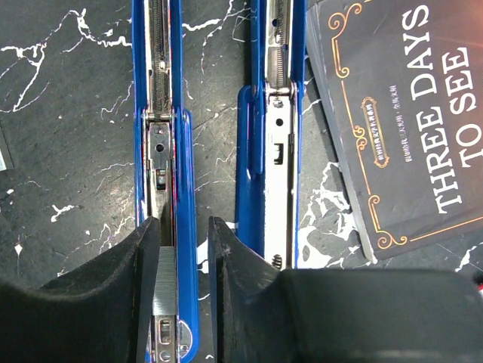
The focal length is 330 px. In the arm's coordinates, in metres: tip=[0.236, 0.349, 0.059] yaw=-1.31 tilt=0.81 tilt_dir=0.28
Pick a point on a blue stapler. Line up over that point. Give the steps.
Blue stapler: pixel (270, 98)
Going straight down, the gripper lands at: (183, 216)
Gap right in the image ≈ 0.043 m
Gap up in the image ≈ 0.059 m
Image right, in the arm's axes = (cos(yaw), sin(yaw)) = (cos(-1.31), sin(-1.31)) = (0.258, -0.966)
Image up, in the arm's axes = (-sin(yaw), cos(yaw)) = (0.966, 0.258)
Move = gap right * image right + gap up * image up = 0.043 * (0.258, -0.966) + 0.059 * (0.966, 0.258) = (0.068, -0.026) m
Target = tip + move = (0.236, 0.349) + (0.068, -0.026) = (0.304, 0.323) m
Length of the move = sqrt(0.068^2 + (-0.026)^2) = 0.073 m
Already lined up (within 0.02 m)? 0.073 >= 0.02, so no
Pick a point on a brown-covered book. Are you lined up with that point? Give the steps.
Brown-covered book: pixel (415, 58)
Going straight down, the gripper lands at: (183, 216)
Gap right in the image ≈ 0.121 m
Gap up in the image ≈ 0.082 m
Image right, in the arm's axes = (cos(yaw), sin(yaw)) = (cos(-1.31), sin(-1.31)) = (0.258, -0.966)
Image up, in the arm's axes = (-sin(yaw), cos(yaw)) = (0.966, 0.258)
Move = gap right * image right + gap up * image up = 0.121 * (0.258, -0.966) + 0.082 * (0.966, 0.258) = (0.110, -0.096) m
Target = tip + move = (0.236, 0.349) + (0.110, -0.096) = (0.346, 0.253) m
Length of the move = sqrt(0.110^2 + (-0.096)^2) = 0.146 m
Lined up (within 0.02 m)? 0.146 >= 0.02, so no
